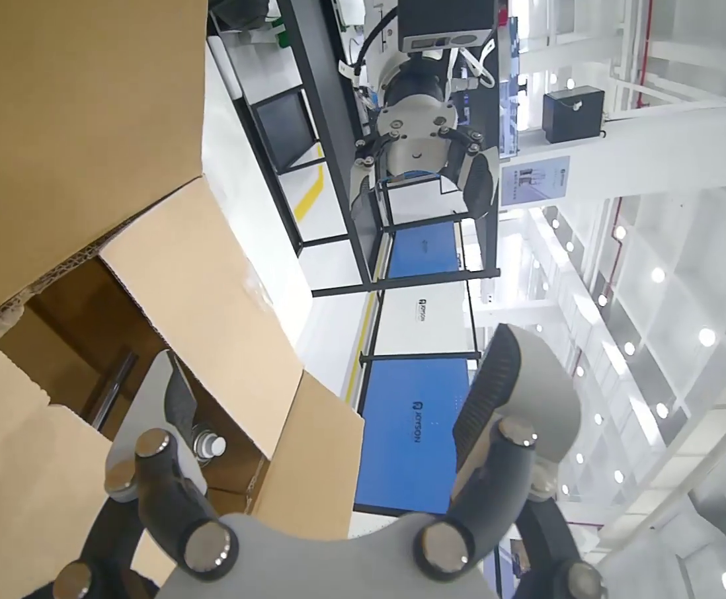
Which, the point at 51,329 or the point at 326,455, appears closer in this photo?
the point at 51,329

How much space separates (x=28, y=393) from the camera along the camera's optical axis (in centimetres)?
12.2

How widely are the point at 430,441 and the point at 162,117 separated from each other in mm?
2685

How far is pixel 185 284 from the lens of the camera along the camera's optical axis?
213 millimetres

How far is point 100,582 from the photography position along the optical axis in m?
0.055

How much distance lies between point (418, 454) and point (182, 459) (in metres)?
2.651

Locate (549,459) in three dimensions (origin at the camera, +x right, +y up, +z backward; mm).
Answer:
(42, -37, -73)

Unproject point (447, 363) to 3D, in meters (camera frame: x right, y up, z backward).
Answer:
(0.741, -0.637, -2.963)

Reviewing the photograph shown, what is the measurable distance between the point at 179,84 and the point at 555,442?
0.808 ft

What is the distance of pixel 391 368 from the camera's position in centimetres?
303.2

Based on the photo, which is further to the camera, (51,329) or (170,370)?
(51,329)

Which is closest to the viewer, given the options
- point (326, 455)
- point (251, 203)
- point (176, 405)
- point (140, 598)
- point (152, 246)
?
point (140, 598)

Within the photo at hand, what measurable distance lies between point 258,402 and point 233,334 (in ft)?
0.233

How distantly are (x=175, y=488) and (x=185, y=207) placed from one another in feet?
0.671

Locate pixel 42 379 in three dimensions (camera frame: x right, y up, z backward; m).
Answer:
(-0.275, -0.068, -0.237)

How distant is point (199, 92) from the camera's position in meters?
0.200

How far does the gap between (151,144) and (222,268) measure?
0.102 m

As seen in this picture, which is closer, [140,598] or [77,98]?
[140,598]

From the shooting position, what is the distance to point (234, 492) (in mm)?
265

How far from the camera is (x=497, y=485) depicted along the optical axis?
2.58 inches

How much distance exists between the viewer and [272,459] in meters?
0.290

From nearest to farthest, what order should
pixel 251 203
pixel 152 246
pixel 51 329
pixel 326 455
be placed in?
pixel 152 246 → pixel 51 329 → pixel 326 455 → pixel 251 203

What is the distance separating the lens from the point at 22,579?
0.106 metres
